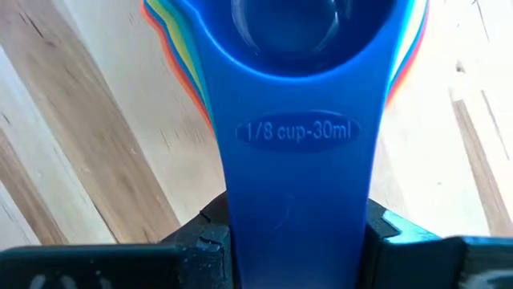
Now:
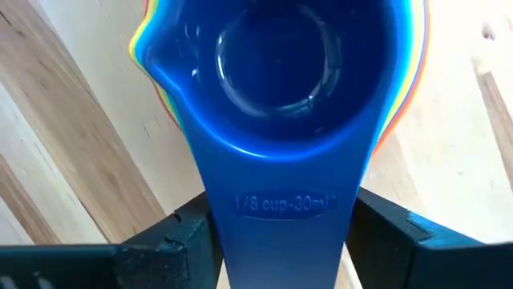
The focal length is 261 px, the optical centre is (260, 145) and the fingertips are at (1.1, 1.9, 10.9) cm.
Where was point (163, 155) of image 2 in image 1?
[178, 160]
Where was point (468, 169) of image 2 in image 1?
[445, 180]
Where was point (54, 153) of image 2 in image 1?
[71, 156]
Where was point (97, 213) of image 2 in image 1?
[109, 215]
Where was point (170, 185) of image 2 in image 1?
[182, 187]
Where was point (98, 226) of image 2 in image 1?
[110, 229]
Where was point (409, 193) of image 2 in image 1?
[397, 201]
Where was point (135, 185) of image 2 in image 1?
[149, 188]
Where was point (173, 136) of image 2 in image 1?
[188, 143]
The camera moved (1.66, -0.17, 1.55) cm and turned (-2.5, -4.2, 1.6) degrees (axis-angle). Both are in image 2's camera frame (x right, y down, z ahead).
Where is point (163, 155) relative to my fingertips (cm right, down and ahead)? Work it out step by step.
Same point in image 1: (178, 160)
Lens distortion: small
Without the rotation = (178, 160) rotated by (2.5, 4.2, -1.6) degrees = (199, 150)
Disparity in x = 199 - 163 = 36 px
Pixels from centre = 199 - 260 = -61 px
Depth = (focal length * move right - pixels from centre * move ahead) / disparity = (261 * 1.66 - (-61) * 1.55) / 36 = (433.26 - (-94.55)) / 36 = 527.81 / 36 = 14.7 cm
Right of the camera = (x - centre x) * depth / focal length = (163 - 260) * 14.7 / 261 = -5.5 cm
Down from the camera = (y - centre y) * depth / focal length = (155 - 145) * 14.7 / 261 = 0.6 cm
From the fingertips = (right, down, depth) - fingertips = (-5.5, 0.6, 14.7) - (1.1, 1.9, 10.9) = (-6.6, -1.3, 3.8) cm
Between the fingers? no
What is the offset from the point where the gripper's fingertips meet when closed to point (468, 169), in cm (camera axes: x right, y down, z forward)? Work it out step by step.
Same point in image 1: (445, 180)
Lens distortion: small
Without the rotation = (445, 180) rotated by (2.5, 4.2, -1.6) degrees = (475, 164)
Disparity in x = 475 - 468 = 7 px, too small to triangulate
Estimated depth: about 13.5 cm
Right of the camera: about 10.9 cm
Down from the camera: about 1.3 cm
From the fingertips = (right, down, depth) - fingertips = (10.9, 1.3, 13.5) - (1.1, 1.9, 10.9) = (9.8, -0.6, 2.6) cm
Between the fingers? no
